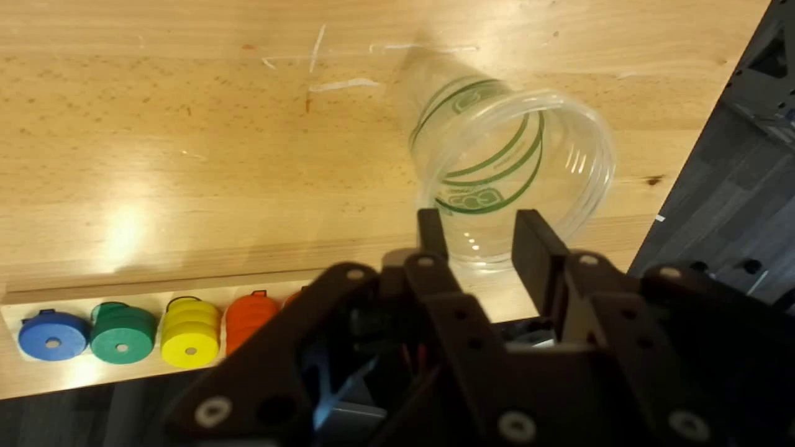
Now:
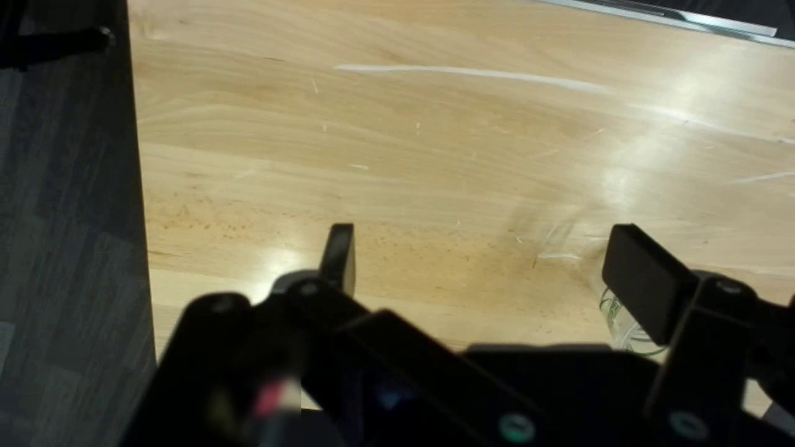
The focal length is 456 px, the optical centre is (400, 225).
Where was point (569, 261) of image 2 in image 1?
[363, 91]
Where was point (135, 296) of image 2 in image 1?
out of view
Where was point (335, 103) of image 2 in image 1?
out of view
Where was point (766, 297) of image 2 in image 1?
[635, 110]
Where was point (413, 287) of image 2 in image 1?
[111, 176]
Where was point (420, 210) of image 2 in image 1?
[50, 20]
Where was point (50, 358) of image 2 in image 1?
out of view
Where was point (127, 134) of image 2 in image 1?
out of view
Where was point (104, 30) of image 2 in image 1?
out of view
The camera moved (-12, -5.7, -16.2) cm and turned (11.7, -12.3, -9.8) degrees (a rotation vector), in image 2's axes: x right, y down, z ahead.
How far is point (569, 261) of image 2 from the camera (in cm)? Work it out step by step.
Same point in image 1: (363, 91)
Lens distortion: small
With the camera's turn undone = (363, 91) rotated by (-11.7, 12.3, 9.8) degrees = (476, 191)
Disparity in x = 476 - 569 = -93 px
Pixels from centre = 476 - 400 = 76 px
Depth = (focal length × move right - pixels from centre × move ahead) / disparity = (456 × (-12) - 76 × (-16.2)) / (-93) = (-5472 - (-1231.2)) / (-93) = -4240.8 / (-93) = 45.6 cm
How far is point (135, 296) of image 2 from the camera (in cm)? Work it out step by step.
Same point in image 1: out of view, so can't triangulate
Depth by eye ≈ 150.6 cm
